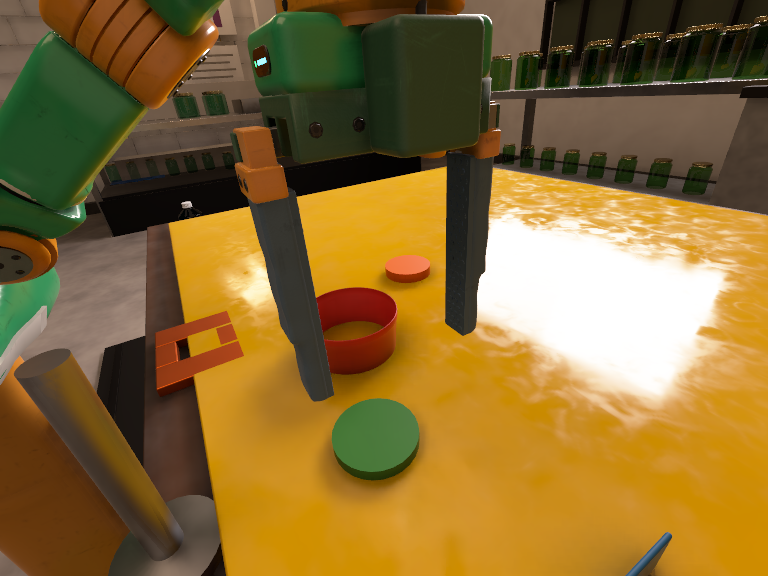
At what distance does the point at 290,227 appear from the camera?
0.131 meters

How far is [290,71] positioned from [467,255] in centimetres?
11.6

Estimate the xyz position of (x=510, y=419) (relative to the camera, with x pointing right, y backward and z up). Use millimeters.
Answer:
(105, -301, -110)

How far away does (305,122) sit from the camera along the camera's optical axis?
0.111 meters

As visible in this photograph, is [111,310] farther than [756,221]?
Yes

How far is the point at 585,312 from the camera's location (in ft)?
1.401

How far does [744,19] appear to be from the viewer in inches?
101.42

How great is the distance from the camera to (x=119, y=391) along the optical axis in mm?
1446

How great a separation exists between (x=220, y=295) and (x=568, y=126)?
451.1cm

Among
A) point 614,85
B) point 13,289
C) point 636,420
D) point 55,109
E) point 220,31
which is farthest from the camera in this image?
point 220,31

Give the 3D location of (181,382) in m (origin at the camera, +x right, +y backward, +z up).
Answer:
(-0.210, -0.375, -0.098)

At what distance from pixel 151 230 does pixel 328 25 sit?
37.47 inches

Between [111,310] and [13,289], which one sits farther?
[111,310]

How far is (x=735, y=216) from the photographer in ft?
2.143

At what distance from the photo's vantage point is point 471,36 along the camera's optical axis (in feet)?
0.340

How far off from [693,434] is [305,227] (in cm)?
68.7

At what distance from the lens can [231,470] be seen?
0.914 ft

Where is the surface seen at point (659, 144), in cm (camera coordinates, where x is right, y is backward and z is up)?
(252.3, -330.8, 131.4)

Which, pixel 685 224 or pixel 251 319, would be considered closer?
pixel 251 319

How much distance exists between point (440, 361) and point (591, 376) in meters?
0.140

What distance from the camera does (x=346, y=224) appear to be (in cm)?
77.3

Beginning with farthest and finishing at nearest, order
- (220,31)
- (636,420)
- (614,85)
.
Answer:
(220,31)
(614,85)
(636,420)

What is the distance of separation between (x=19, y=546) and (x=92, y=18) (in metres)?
0.741
